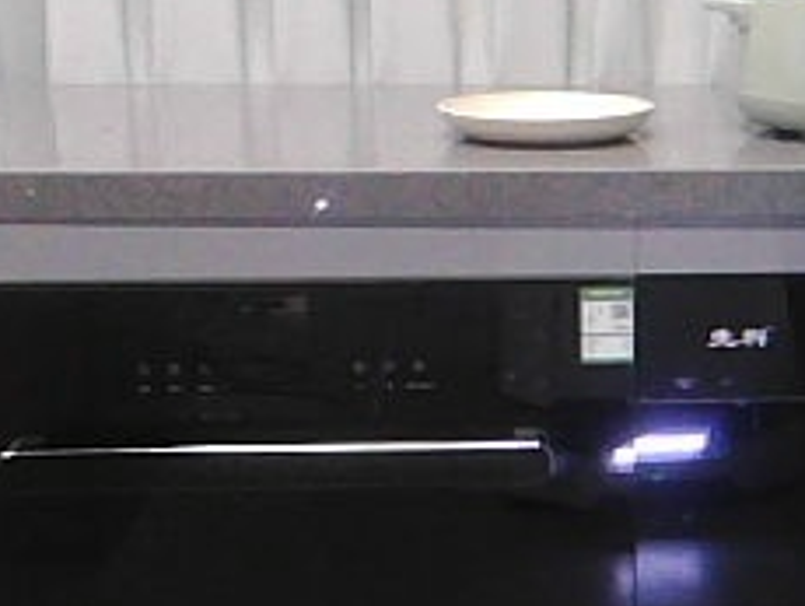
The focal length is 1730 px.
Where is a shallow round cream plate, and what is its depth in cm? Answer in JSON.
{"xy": [523, 113], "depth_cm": 162.1}
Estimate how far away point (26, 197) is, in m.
1.38
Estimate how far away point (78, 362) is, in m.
1.41
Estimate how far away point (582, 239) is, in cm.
141.9
